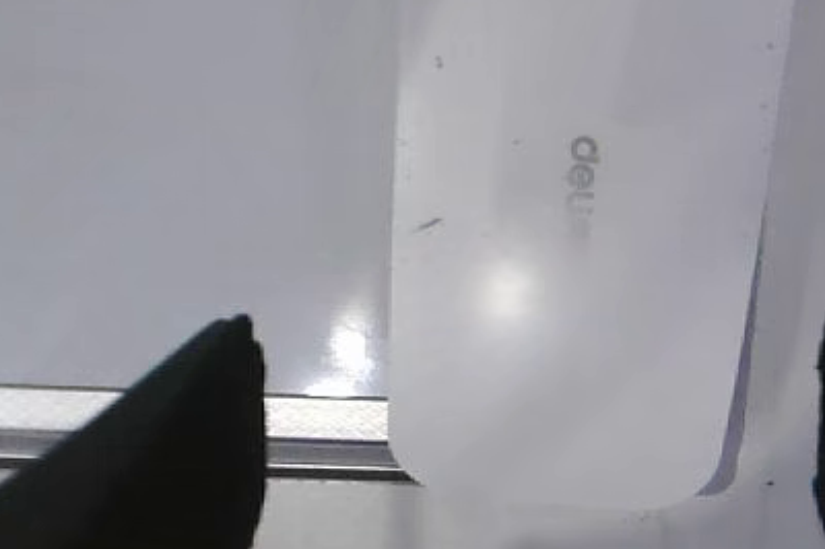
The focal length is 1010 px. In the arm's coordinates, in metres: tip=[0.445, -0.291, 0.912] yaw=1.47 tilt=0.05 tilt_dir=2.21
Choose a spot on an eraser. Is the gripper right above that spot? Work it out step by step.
Eraser: pixel (597, 122)
Where the gripper would land: (523, 204)
Error right in the picture ≈ 0.012 m
Error up in the picture ≈ 0.013 m
Picture right, in the arm's axes = (cos(yaw), sin(yaw)) = (cos(1.47), sin(1.47)) = (0.101, 0.995)
Picture up, in the arm's axes = (-sin(yaw), cos(yaw)) = (-0.995, 0.101)
Move = error right · picture right + error up · picture up = 0.012 · (0.101, 0.995) + 0.013 · (-0.995, 0.101) = (-0.012, 0.013) m
Target = tip + move = (0.445, -0.291) + (-0.012, 0.013) = (0.433, -0.278) m
Length of the move = √((-0.012)² + 0.013²) = 0.018 m
Lined up (within 0.02 m)? 0.018 < 0.02, so yes
